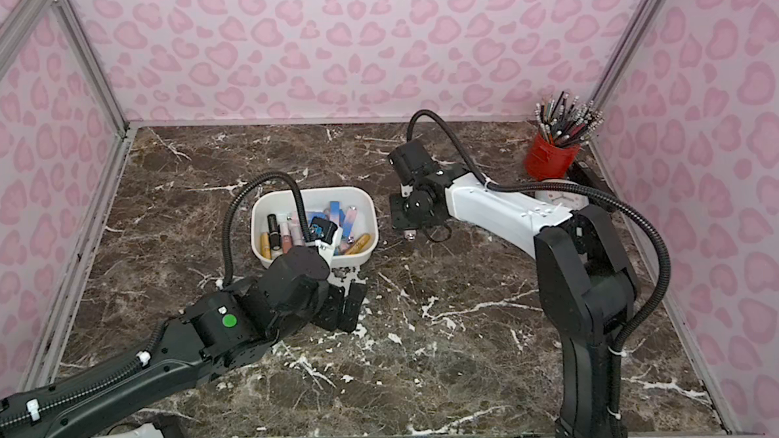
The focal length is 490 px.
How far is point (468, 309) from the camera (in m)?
0.926
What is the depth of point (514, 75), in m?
1.185
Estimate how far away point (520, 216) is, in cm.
59.8
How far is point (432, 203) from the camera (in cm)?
73.4
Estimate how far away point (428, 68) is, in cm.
115.9
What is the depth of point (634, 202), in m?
1.117
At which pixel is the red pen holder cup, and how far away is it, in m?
(544, 160), 1.055 m
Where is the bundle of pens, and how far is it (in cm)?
(564, 121), 104.7 cm
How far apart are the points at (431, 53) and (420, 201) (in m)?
0.499
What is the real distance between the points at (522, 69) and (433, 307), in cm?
61.2
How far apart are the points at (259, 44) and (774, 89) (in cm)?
93.5
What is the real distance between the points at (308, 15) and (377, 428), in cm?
80.0
